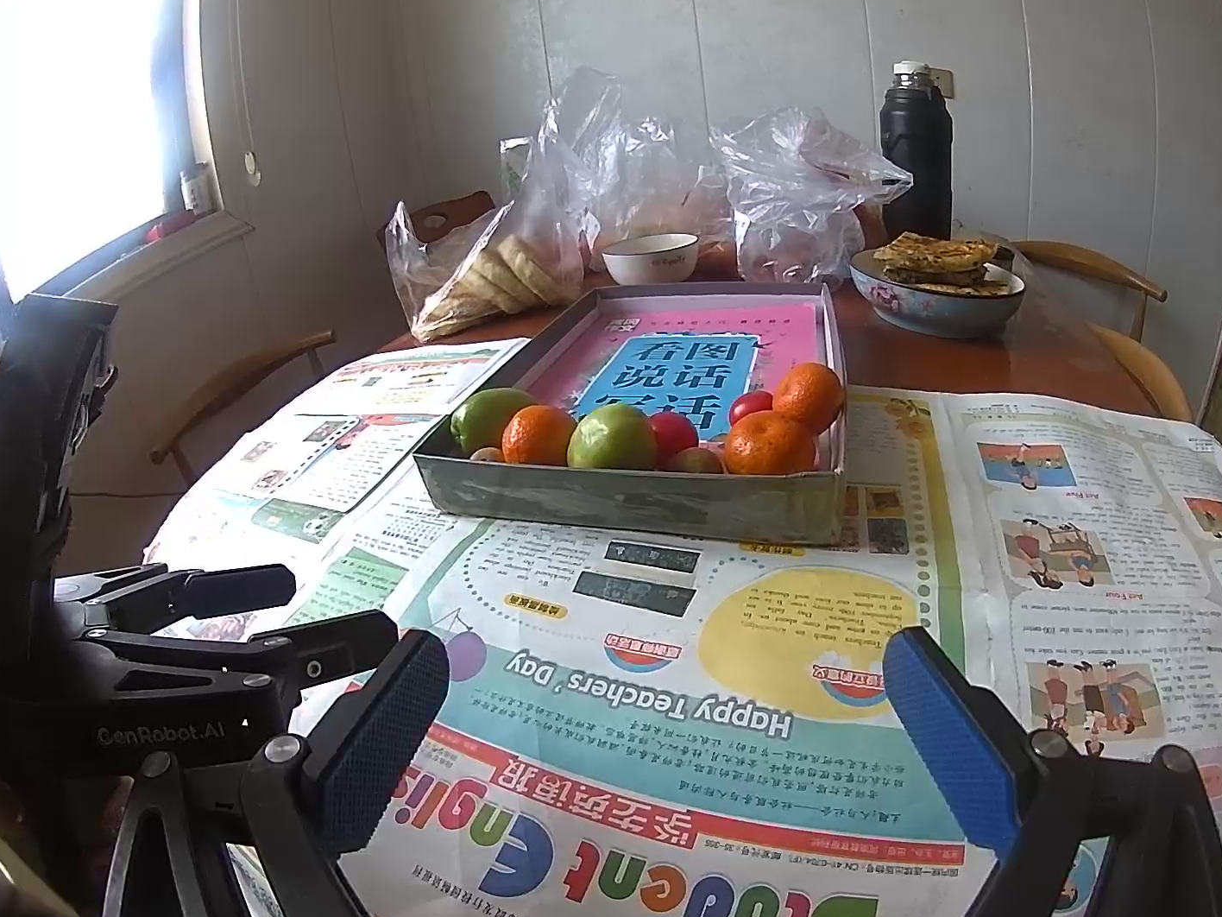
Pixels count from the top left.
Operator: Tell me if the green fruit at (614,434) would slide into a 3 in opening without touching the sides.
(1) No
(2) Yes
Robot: 2
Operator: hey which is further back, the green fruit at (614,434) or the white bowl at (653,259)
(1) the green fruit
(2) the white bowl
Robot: 2
